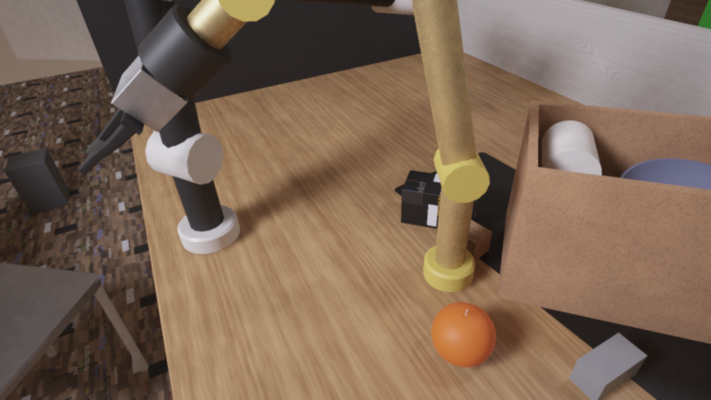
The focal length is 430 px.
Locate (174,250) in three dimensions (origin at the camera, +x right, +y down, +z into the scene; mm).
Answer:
(-312, 87, 742)

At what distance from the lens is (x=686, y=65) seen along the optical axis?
0.882 metres

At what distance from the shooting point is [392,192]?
2.788 ft

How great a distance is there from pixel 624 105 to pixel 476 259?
0.644 meters

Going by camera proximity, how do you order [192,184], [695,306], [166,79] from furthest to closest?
[192,184]
[695,306]
[166,79]

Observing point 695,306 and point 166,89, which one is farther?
point 695,306

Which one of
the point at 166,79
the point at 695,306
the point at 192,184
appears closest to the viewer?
the point at 166,79

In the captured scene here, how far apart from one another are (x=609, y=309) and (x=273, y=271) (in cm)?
48.6

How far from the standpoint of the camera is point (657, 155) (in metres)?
0.622

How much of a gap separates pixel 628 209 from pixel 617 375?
0.612 ft

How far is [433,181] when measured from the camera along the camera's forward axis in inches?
29.28

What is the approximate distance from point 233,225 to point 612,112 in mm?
610

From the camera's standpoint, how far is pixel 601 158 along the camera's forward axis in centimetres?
65.2

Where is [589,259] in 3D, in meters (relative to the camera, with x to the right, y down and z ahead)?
(0.293, 0.075, 0.540)

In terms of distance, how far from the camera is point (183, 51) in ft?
1.405

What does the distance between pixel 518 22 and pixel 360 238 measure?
2.900 ft

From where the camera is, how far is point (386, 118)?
1.108m

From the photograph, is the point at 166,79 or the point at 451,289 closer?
the point at 166,79

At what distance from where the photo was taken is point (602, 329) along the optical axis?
57.8 centimetres

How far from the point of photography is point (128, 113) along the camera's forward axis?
461mm

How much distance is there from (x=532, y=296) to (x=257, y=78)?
3.277ft

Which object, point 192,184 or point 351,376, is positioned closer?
point 351,376

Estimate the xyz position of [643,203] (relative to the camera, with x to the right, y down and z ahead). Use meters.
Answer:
(0.317, 0.004, 0.475)
